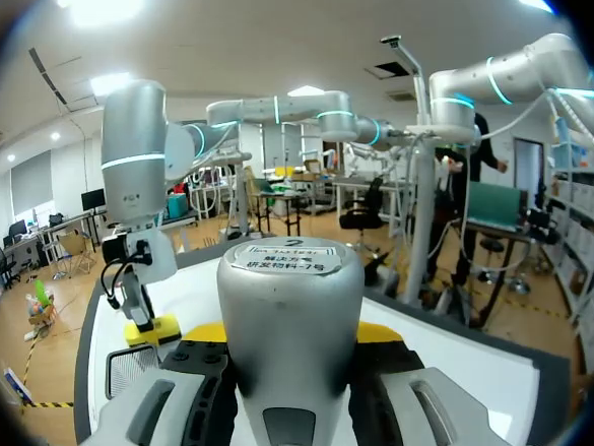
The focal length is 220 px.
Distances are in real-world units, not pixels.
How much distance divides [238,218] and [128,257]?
7.458 ft

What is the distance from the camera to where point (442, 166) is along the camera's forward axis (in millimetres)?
819

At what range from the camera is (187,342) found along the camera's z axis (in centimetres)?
7.2

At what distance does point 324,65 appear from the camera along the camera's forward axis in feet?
8.543

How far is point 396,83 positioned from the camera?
9.798 ft

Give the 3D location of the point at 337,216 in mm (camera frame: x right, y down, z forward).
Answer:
(810, -123, 4252)

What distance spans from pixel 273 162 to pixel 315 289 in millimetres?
5177

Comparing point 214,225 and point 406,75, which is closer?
point 406,75

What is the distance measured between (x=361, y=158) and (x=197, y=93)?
3487mm

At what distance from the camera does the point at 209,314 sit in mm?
403

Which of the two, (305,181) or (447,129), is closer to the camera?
(447,129)

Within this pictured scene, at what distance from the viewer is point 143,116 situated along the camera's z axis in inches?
7.66

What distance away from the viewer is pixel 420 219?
0.934 m

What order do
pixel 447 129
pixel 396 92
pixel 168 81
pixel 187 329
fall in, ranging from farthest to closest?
1. pixel 396 92
2. pixel 168 81
3. pixel 447 129
4. pixel 187 329

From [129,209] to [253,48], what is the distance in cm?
283.7

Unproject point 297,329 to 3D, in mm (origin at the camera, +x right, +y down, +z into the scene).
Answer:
(0, 31, 57)

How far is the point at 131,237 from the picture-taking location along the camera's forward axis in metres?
0.223

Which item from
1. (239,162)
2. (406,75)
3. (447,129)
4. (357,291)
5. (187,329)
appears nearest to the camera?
(357,291)

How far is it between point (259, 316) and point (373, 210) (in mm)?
2402

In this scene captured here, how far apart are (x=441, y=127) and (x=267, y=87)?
3.925 metres

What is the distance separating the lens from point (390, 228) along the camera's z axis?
306.0cm

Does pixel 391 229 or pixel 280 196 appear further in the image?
pixel 391 229

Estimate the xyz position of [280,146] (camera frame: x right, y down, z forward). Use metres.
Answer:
(-0.393, -1.857, 5.010)
